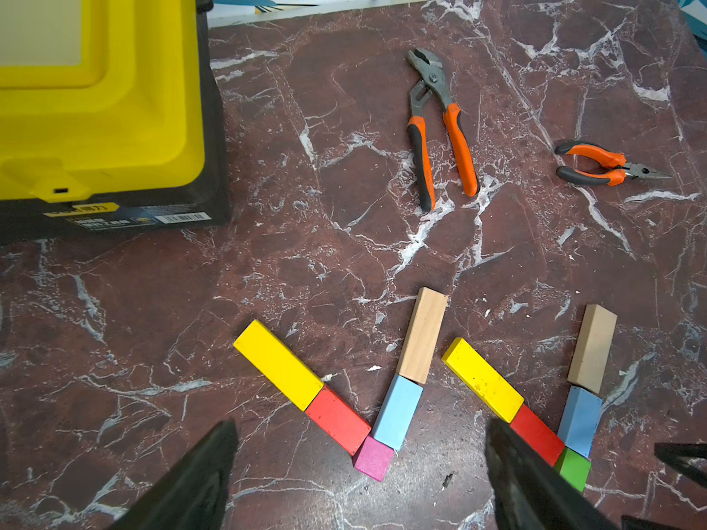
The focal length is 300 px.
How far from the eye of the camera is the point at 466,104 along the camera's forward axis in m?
0.383

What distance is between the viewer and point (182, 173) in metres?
0.177

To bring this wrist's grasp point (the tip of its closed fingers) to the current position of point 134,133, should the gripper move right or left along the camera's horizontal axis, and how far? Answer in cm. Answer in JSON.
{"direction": "left", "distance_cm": 11.5}

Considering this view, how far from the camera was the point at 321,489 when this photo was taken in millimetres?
287

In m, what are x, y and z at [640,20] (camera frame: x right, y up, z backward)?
(0.449, 0.358, -0.453)

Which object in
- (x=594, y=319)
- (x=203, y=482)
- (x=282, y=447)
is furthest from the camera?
(x=594, y=319)

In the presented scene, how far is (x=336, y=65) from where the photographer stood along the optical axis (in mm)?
368

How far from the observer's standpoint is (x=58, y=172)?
0.166 m

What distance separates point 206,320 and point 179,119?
0.191 meters

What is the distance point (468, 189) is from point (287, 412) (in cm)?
30.3

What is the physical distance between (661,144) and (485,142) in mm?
275

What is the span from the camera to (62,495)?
0.856 ft

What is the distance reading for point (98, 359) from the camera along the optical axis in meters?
0.282

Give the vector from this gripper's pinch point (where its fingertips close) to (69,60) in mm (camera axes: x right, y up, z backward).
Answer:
(-138, 142, -50)

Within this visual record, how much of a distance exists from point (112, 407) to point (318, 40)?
434 mm

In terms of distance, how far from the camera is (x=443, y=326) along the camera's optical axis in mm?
330

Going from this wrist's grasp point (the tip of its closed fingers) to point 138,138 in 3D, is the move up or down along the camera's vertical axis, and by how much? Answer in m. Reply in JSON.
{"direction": "up", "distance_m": 0.112}

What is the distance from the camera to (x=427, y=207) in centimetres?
33.2

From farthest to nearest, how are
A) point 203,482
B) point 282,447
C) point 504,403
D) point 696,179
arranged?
point 696,179, point 504,403, point 282,447, point 203,482

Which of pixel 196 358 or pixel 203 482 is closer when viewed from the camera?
pixel 203 482

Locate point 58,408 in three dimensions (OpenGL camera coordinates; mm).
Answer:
(-265, -121, -271)

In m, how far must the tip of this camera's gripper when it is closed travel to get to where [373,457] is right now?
0.225

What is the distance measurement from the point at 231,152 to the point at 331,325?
0.209 metres

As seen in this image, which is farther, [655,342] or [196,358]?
[655,342]

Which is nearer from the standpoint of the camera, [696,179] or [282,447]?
[282,447]

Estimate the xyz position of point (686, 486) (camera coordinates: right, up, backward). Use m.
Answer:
(0.385, -0.241, -0.335)

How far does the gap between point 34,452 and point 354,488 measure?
0.284 meters
